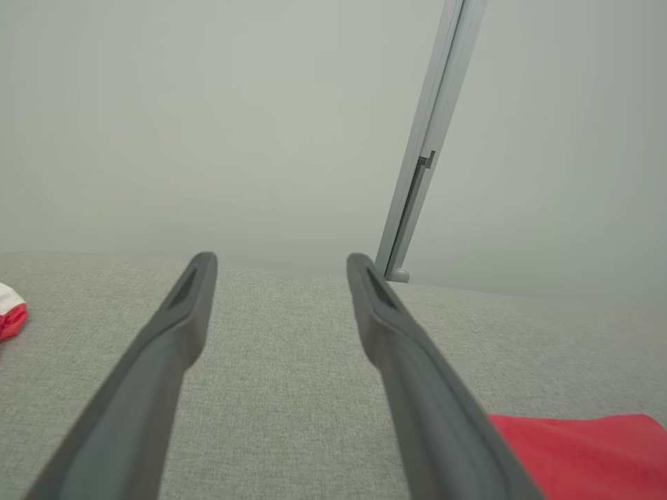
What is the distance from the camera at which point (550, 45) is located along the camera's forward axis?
24.17 inches

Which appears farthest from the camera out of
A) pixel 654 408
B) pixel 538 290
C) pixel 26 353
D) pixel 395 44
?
pixel 538 290

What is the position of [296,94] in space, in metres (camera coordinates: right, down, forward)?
(-0.067, -0.280, 0.598)

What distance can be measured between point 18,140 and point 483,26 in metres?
0.88

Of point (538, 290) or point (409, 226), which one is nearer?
point (409, 226)

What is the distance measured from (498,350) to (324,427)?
0.21 m

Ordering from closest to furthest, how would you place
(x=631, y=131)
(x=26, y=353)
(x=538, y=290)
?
1. (x=26, y=353)
2. (x=631, y=131)
3. (x=538, y=290)

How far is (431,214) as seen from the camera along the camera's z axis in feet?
2.42

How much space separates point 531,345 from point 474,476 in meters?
0.38

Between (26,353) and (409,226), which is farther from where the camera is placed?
(409,226)

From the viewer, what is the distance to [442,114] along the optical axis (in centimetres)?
64.9

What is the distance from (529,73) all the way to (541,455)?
637 millimetres

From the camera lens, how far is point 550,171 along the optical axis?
0.72 meters

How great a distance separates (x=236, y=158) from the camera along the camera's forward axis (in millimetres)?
634

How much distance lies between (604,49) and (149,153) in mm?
851

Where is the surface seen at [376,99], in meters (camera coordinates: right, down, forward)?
(0.078, -0.274, 0.620)

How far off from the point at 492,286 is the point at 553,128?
355mm

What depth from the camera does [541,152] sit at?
701mm

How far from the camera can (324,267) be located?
2.503ft

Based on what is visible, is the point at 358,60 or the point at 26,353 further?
the point at 358,60

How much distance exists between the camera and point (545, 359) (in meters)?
0.36

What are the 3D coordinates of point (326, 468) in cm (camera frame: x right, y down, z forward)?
(-0.5, 13.6, 21.4)

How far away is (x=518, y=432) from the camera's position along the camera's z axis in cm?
25.4
